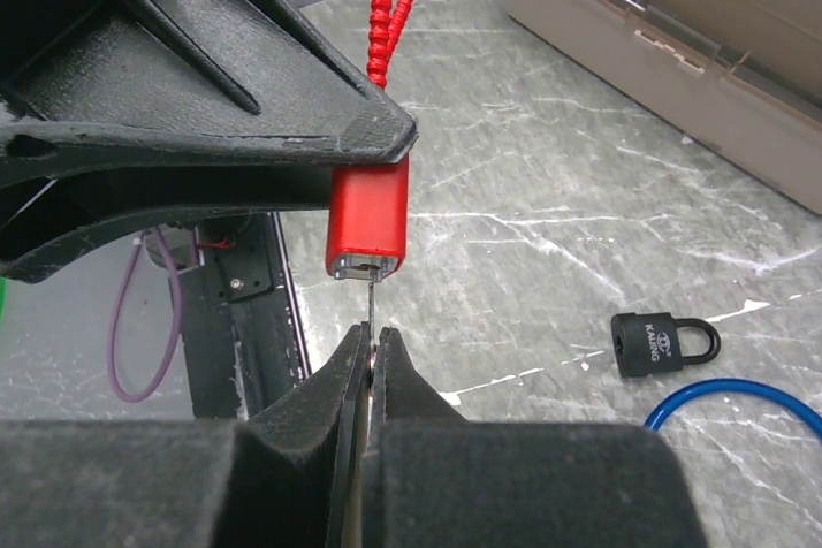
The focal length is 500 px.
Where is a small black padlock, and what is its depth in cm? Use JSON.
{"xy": [645, 333], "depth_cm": 43.8}
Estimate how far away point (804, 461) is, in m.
0.418
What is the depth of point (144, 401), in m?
0.512
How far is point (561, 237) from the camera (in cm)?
50.0
